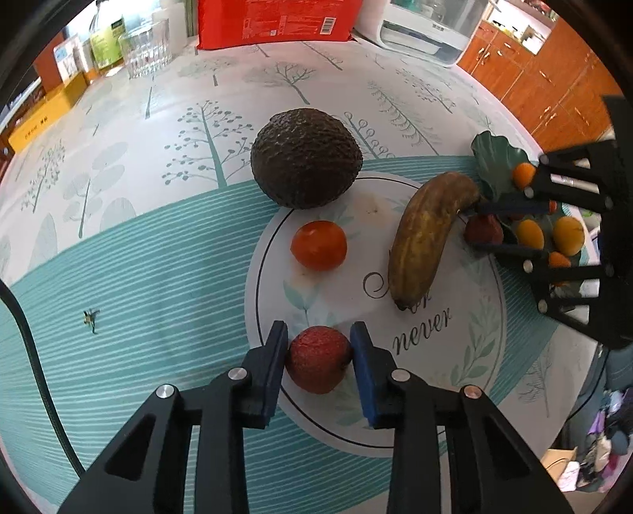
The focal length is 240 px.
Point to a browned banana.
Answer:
[425,237]

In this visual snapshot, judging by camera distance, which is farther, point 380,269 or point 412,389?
point 380,269

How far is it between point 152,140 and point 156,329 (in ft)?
0.548

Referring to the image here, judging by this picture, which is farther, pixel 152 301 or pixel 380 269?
pixel 380 269

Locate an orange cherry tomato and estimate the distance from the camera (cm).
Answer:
(318, 244), 12.6 cm

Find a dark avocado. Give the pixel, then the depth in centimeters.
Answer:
[307,158], 11.0 centimeters

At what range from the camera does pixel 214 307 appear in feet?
0.416

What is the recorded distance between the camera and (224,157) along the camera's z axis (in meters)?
0.164

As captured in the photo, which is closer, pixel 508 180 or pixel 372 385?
pixel 372 385

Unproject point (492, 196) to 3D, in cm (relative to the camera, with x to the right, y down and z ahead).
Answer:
(15.5, -6.2, 16.5)

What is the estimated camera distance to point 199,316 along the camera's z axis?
0.405 ft

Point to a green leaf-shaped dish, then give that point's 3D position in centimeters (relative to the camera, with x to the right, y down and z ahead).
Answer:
(495, 158), at (22.3, -13.5, 21.7)

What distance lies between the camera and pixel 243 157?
0.545ft

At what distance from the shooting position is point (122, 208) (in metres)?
0.136

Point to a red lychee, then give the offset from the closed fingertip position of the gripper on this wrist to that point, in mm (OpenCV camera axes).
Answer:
[317, 359], offset (1, 4, -31)

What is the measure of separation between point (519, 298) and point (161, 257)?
29.2cm

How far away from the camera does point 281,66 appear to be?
233 millimetres

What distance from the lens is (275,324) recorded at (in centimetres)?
11.6

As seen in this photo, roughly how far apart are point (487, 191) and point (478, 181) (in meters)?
0.052

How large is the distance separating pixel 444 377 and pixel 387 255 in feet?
0.303

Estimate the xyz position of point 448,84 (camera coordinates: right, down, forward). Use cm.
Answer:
(25.8, -35.5, 31.6)

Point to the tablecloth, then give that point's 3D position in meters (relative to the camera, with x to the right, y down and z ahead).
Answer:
(119, 257), at (-0.131, -0.007, 0.124)

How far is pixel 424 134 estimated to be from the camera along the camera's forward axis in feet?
0.719
